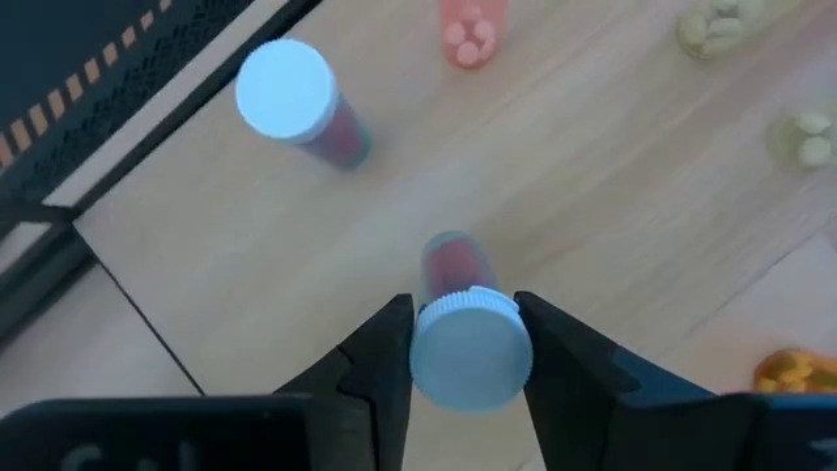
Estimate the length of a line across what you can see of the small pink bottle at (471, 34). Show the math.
Actual size ≈ 2.3 cm
Edge pixels: (441, 34), (500, 34)
Apparent size = 500 − 441 = 59 px
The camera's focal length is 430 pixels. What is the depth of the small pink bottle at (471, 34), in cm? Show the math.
Distance from the camera = focal length × actual size / apparent size = 430 × 2.3 / 59 = 16.8 cm
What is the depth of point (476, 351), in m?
0.087
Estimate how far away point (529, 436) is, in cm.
16.1
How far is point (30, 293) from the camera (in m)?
0.205
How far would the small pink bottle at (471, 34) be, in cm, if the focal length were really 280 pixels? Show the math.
Distance from the camera = focal length × actual size / apparent size = 280 × 2.3 / 59 = 10.9 cm
